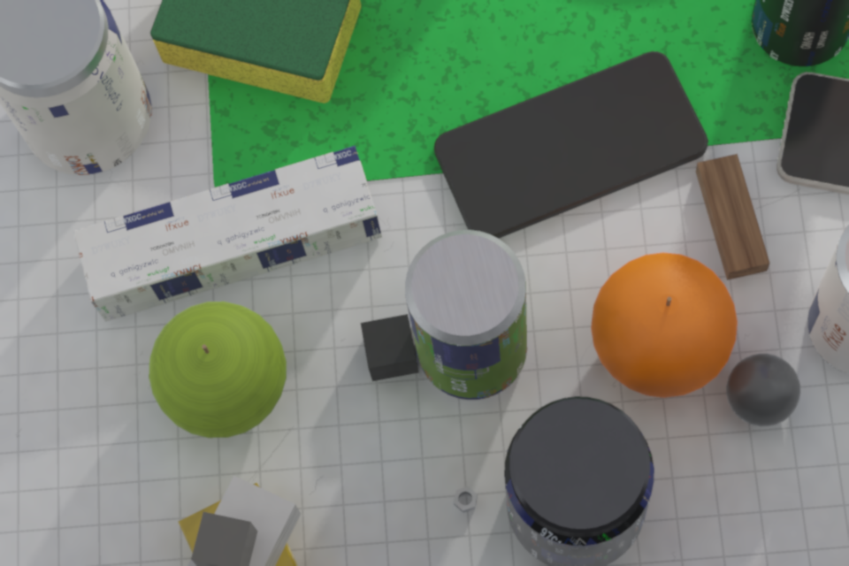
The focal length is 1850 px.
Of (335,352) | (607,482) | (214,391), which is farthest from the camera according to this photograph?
(335,352)

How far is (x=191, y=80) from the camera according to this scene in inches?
46.74

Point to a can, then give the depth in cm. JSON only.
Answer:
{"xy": [468, 313], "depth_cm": 99.8}

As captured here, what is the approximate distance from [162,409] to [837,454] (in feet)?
1.30

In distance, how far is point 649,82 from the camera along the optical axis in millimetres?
1157

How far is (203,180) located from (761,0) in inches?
14.24

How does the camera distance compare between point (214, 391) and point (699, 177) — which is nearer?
point (214, 391)

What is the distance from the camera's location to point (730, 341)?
3.465 feet

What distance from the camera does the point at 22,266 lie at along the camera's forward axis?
115.3cm

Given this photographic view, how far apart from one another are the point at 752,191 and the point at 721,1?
13.0cm

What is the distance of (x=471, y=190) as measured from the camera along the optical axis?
114.1cm

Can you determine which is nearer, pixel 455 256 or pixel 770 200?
pixel 455 256

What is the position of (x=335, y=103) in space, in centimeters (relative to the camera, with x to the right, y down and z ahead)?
(-5.6, -11.3, 117.4)

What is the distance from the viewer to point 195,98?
1.18 metres

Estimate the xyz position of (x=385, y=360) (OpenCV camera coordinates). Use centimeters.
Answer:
(-2.3, 4.5, 109.0)

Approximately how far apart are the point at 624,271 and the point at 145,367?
29.8 centimetres

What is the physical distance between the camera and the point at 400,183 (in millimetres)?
1156

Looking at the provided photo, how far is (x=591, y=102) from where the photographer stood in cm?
115.5
